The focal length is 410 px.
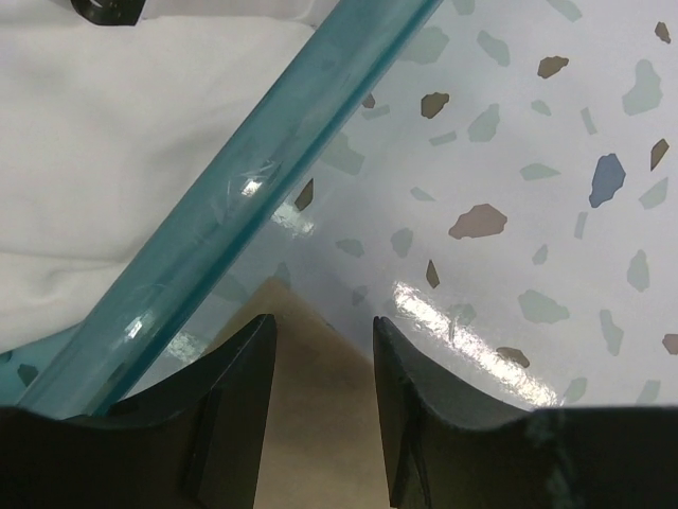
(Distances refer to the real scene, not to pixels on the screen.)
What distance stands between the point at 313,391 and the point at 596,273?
0.120m

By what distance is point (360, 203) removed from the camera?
0.160m

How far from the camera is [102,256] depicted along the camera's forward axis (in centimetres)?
14.5

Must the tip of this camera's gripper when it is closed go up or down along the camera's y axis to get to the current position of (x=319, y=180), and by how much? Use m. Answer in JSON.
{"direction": "up", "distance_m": 0.054}

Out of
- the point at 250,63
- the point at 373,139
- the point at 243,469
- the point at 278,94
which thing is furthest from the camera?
the point at 373,139

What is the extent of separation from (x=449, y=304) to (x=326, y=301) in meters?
0.048

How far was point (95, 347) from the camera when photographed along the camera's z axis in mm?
77

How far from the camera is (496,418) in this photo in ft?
0.211

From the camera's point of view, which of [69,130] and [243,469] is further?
[69,130]

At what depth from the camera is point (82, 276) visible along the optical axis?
15.0 centimetres

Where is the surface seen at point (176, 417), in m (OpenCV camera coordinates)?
(-0.026, 0.025, 0.063)

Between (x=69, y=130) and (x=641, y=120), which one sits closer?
(x=69, y=130)

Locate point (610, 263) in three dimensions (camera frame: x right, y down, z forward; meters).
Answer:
(0.104, 0.002, 0.161)

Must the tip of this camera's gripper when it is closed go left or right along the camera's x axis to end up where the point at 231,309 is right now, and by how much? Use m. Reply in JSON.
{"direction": "left", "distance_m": 0.036}

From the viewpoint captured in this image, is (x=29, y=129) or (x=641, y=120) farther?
(x=641, y=120)

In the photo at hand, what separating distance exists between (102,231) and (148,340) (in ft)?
0.273

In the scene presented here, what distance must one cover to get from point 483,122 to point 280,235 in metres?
0.090

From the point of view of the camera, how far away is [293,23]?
0.426 feet

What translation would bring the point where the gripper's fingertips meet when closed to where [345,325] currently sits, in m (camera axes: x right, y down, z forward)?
(0.008, 0.001, 0.012)

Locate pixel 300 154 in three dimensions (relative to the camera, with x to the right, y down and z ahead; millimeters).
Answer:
(-9, -20, 79)

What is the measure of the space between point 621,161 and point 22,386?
249mm

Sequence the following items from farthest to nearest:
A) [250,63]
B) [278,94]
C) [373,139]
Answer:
1. [373,139]
2. [250,63]
3. [278,94]

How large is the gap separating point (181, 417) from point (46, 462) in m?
0.027

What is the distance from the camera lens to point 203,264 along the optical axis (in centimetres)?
7.8

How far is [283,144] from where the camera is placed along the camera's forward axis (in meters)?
0.077

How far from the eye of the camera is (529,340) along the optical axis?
16.1 cm

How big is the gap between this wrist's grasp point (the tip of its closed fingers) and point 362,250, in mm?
33
